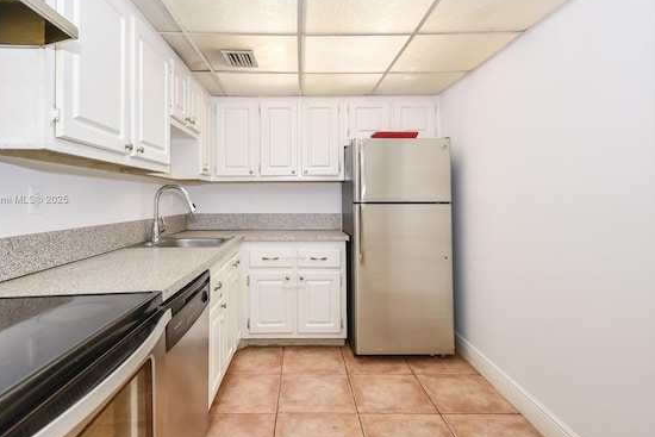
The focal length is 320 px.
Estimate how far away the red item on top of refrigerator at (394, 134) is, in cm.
263.1
